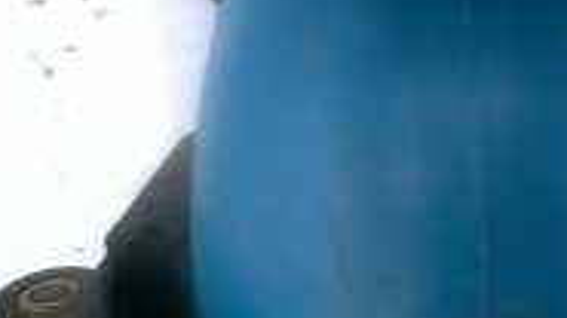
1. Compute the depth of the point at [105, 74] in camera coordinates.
From where the picture was taken, the point at [105, 74] is about 309 millimeters away.
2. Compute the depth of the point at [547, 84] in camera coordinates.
From where the picture was taken, the point at [547, 84] is about 62 millimeters away.
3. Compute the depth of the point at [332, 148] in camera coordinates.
From where the picture was taken, the point at [332, 148] is about 66 millimeters away.
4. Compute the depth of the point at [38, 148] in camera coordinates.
From where the picture was taken, the point at [38, 148] is about 335 millimeters away.
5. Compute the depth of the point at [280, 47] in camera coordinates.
From where the picture was taken, the point at [280, 47] is about 70 millimeters away.
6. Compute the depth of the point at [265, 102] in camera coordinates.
From where the picture was taken, the point at [265, 102] is about 70 millimeters away.
